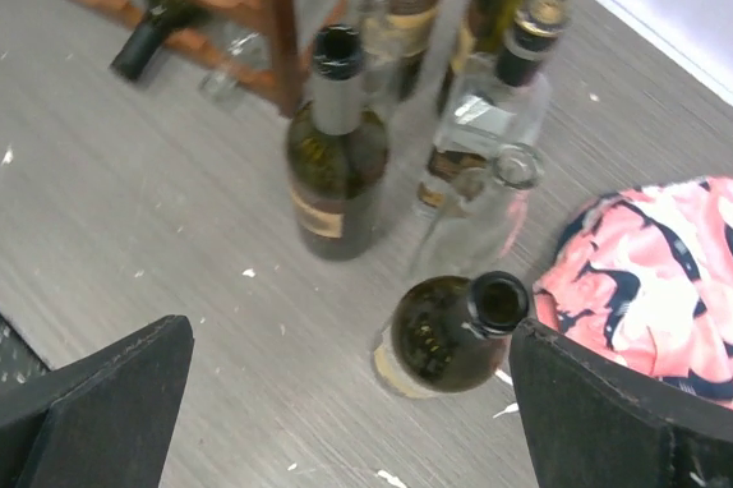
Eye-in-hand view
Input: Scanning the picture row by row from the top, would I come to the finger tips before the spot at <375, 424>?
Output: yes
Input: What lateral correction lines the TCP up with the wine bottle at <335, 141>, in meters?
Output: left: 0.010m
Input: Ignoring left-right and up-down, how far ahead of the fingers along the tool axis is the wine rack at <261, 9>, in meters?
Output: approx. 0.349m
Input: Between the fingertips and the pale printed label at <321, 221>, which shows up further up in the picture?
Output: the pale printed label at <321, 221>
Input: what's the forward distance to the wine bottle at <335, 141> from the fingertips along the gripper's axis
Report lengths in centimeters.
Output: approx. 19.6cm
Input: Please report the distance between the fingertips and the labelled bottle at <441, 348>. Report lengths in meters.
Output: approx. 0.178m
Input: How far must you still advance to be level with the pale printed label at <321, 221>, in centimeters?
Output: approx. 21.5cm
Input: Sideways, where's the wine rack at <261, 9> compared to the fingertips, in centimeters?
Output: left: 7.2cm
